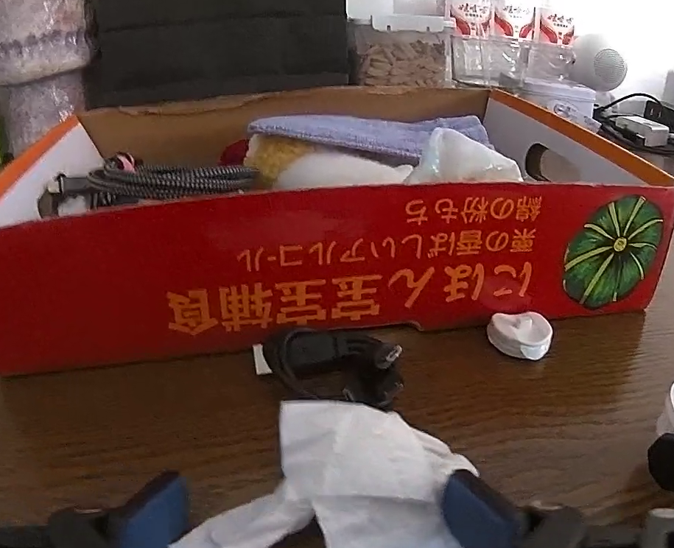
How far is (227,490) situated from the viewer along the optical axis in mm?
164

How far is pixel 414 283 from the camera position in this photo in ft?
0.731

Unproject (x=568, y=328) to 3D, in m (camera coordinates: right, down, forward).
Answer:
(0.111, 0.023, 0.246)

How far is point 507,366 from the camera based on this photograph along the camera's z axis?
0.725 ft

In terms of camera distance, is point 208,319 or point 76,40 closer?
point 208,319

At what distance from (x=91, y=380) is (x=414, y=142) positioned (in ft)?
0.732

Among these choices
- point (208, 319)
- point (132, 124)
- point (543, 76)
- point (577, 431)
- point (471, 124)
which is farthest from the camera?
point (543, 76)

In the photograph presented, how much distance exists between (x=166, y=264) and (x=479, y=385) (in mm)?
129

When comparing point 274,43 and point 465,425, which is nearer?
point 465,425

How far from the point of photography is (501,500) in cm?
11.1

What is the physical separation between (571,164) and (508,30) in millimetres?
375

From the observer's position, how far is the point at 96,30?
1.738 ft

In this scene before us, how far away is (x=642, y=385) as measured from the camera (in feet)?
0.684

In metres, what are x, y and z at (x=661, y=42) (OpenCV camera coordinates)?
(0.493, -0.370, 0.684)

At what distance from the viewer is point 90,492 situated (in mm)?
160

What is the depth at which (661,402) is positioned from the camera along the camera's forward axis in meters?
0.199

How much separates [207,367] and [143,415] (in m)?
0.036
